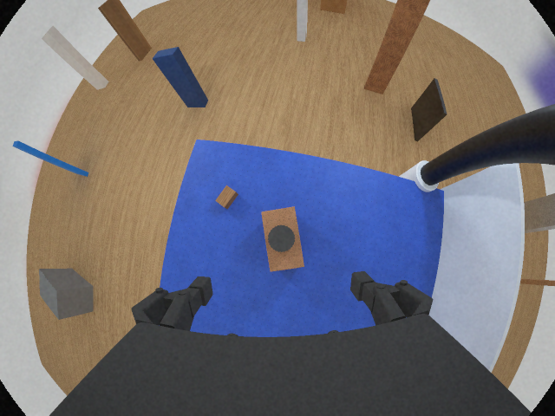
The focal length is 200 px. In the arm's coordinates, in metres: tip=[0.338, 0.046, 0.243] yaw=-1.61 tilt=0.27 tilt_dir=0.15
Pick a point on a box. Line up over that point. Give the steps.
Box: pixel (295, 252)
Spot straight below the gripper: (288, 257)
Offset right in the image ~ 0.015 m
Offset up in the image ~ 0.009 m
Image right, in the arm's axes = (cos(yaw), sin(yaw)) = (cos(-1.61), sin(-1.61)) = (-0.039, -0.999)
Image up, in the arm's axes = (-sin(yaw), cos(yaw)) = (0.999, -0.039)
Move = offset right * image right + offset up * image up = 0.015 * (-0.039, -0.999) + 0.009 * (0.999, -0.039) = (0.008, -0.015) m
New position = tip + move = (0.338, 0.046) + (0.008, -0.015) = (0.346, 0.031) m
Distance to move = sqrt(0.008**2 + (-0.015)**2) = 0.017 m
Lined up to begin with (within 0.02 m)? 0.017 < 0.02, so yes
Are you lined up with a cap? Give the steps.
Cap: pixel (281, 238)
Spot straight below the gripper: (288, 257)
Offset right in the image ~ -0.009 m
Offset up in the image ~ 0.036 m
Image right, in the arm's axes = (cos(yaw), sin(yaw)) = (cos(-1.61), sin(-1.61)) = (-0.039, -0.999)
Image up, in the arm's axes = (-sin(yaw), cos(yaw)) = (0.999, -0.039)
Move = offset right * image right + offset up * image up = -0.009 * (-0.039, -0.999) + 0.036 * (0.999, -0.039) = (0.036, 0.008) m
New position = tip + move = (0.338, 0.046) + (0.036, 0.008) = (0.374, 0.054) m
Distance to move = sqrt(0.036**2 + 0.008**2) = 0.037 m
Lined up (within 0.02 m)? 0.037 >= 0.02, so no
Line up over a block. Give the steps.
Block: pixel (226, 197)
Spot straight below the gripper: (288, 257)
Offset right in the image ~ -0.142 m
Offset up in the image ~ 0.140 m
Image right, in the arm's axes = (cos(yaw), sin(yaw)) = (cos(-1.61), sin(-1.61)) = (-0.039, -0.999)
Image up, in the arm's axes = (-sin(yaw), cos(yaw)) = (0.999, -0.039)
Move = offset right * image right + offset up * image up = -0.142 * (-0.039, -0.999) + 0.140 * (0.999, -0.039) = (0.145, 0.136) m
New position = tip + move = (0.338, 0.046) + (0.145, 0.136) = (0.483, 0.182) m
Distance to move = sqrt(0.145**2 + 0.136**2) = 0.199 m
Lined up to begin with (within 0.02 m)? 0.199 >= 0.02, so no
